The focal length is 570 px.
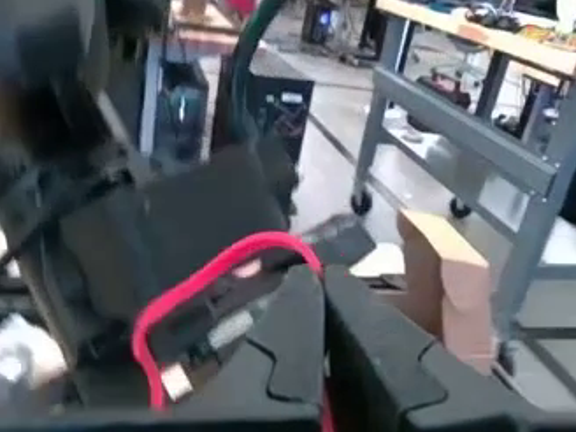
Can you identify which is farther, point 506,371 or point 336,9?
point 336,9

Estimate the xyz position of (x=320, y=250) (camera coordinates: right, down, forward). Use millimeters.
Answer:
(12, 13, 214)

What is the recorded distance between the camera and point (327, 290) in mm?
93

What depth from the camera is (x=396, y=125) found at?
2.624m

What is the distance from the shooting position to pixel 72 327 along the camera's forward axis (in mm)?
180

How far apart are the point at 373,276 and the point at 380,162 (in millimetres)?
2606

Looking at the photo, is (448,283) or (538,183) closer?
(448,283)

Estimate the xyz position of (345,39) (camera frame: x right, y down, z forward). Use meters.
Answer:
(0.523, -1.623, 5.197)

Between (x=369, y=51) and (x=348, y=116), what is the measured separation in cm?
149.9

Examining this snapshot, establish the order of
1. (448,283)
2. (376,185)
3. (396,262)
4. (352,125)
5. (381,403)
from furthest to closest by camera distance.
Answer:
1. (352,125)
2. (376,185)
3. (396,262)
4. (448,283)
5. (381,403)

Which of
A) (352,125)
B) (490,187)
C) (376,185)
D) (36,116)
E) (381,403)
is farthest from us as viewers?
(352,125)

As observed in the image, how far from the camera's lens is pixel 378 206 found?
9.143 ft

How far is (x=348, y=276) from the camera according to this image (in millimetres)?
98

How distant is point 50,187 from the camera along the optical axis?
185 mm

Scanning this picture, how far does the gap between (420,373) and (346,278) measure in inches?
1.28

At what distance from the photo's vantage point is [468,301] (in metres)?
0.508

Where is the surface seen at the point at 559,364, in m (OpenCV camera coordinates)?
(0.886, 0.484, 1.889)

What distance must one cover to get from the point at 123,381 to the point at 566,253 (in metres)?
1.838

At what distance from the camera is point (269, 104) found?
212.0cm

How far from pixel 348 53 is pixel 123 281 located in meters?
5.324

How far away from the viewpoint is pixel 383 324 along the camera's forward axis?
80 millimetres

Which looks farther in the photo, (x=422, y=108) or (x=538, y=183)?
(x=422, y=108)

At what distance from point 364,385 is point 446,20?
206.2cm
